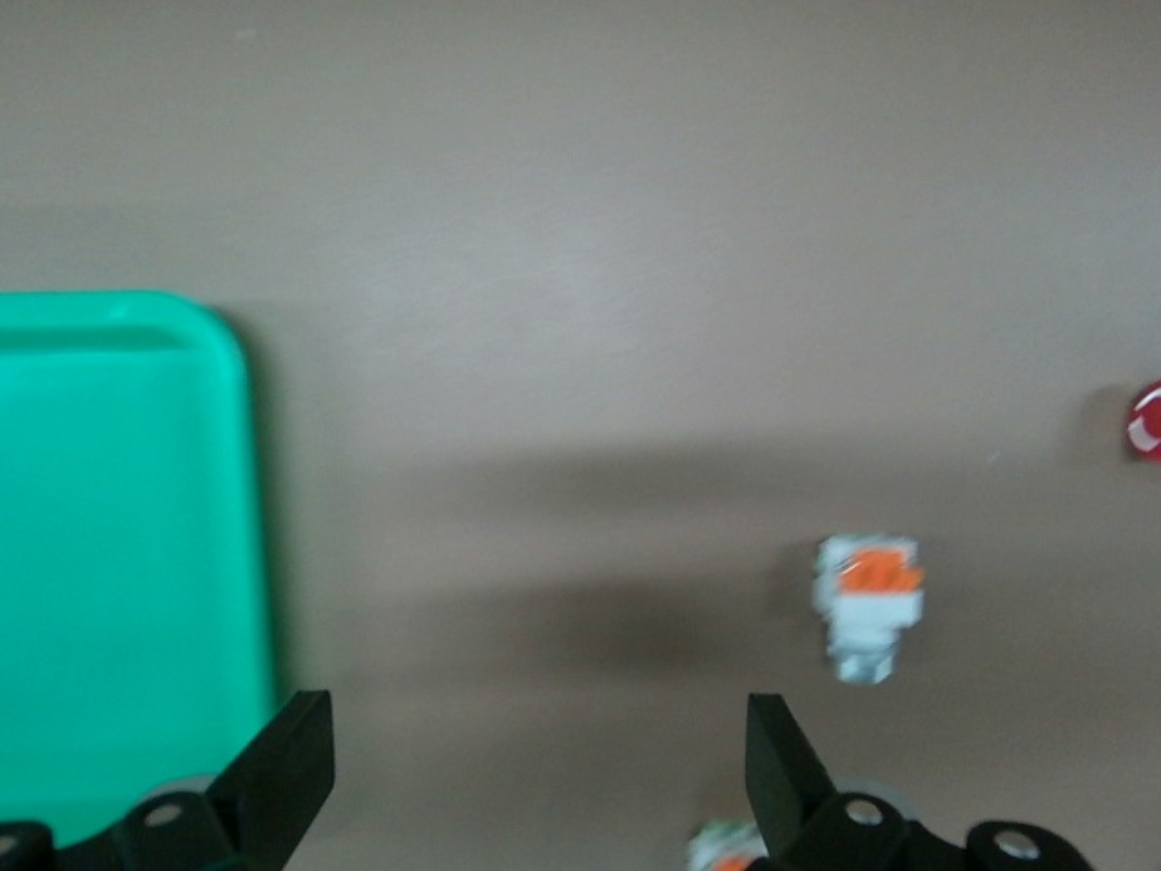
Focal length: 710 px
need width of the white button at (868, 605)
No need to be exact. Answer: My estimate is 45 mm.
Between the white button at (868, 605) and the tray at (109, 545), what's the distance? No need to be exact. Answer: It comes to 353 mm.
I'm curious how long the white button at (868, 605) is. No need to be exact. Answer: Around 66 mm, longest side.
